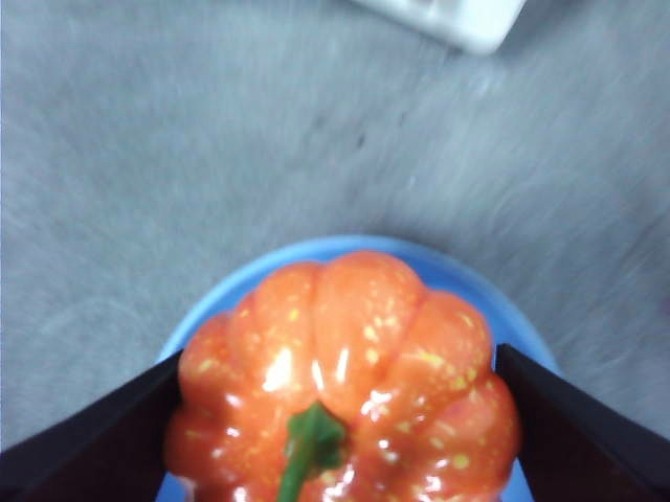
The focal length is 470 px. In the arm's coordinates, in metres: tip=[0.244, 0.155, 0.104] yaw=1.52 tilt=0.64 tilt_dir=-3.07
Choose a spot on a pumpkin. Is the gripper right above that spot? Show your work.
Pumpkin: at (345, 357)
Going straight down, the gripper lands at: (347, 362)
Gap right in the picture ≈ 0.002 m
Gap up in the picture ≈ 0.000 m
Picture right, in the arm's axes = (cos(yaw), sin(yaw)) = (cos(1.52), sin(1.52)) = (0.051, 0.999)
Picture up, in the arm's axes = (-sin(yaw), cos(yaw)) = (-0.999, 0.051)
Move = gap right × picture right + gap up × picture up = 0.002 × (0.051, 0.999) + 0.000 × (-0.999, 0.051) = (0.000, 0.002) m
Goal = tip + move = (0.244, 0.155) + (0.000, 0.002) = (0.244, 0.157) m
Distance to move = √(0.000² + 0.002²) = 0.002 m
Lined up (within 0.02 m)? 0.002 < 0.02, so yes
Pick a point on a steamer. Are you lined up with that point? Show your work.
Steamer: at (450, 21)
Going straight down, the gripper lands at: (347, 362)
Gap right in the picture ≈ 0.039 m
Gap up in the picture ≈ 0.143 m
Picture right, in the arm's axes = (cos(yaw), sin(yaw)) = (cos(1.52), sin(1.52)) = (0.051, 0.999)
Picture up, in the arm's axes = (-sin(yaw), cos(yaw)) = (-0.999, 0.051)
Move = gap right × picture right + gap up × picture up = 0.039 × (0.051, 0.999) + 0.143 × (-0.999, 0.051) = (-0.141, 0.046) m
Goal = tip + move = (0.244, 0.155) + (-0.141, 0.046) = (0.103, 0.201) m
Distance to move = √((-0.141)² + 0.046²) = 0.148 m
Lined up (within 0.02 m)? 0.148 ≥ 0.02, so no
